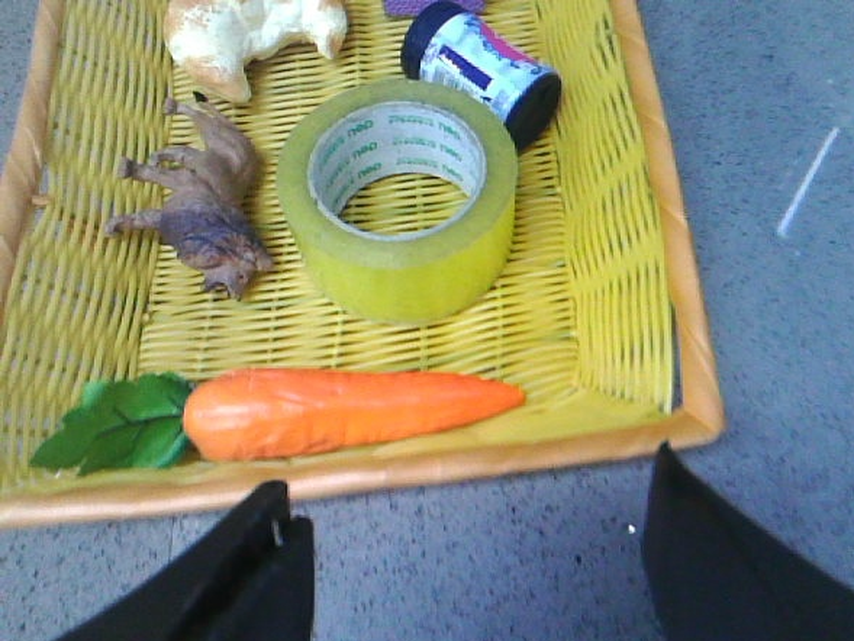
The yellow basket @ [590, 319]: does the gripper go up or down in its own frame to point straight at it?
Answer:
down
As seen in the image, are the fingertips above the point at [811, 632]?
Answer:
yes
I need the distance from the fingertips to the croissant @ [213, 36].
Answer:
13.7 inches
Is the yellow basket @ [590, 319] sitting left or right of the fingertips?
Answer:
right
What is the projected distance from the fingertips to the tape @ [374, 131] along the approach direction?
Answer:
10.7 inches
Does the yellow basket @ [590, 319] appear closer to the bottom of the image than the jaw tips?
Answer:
no
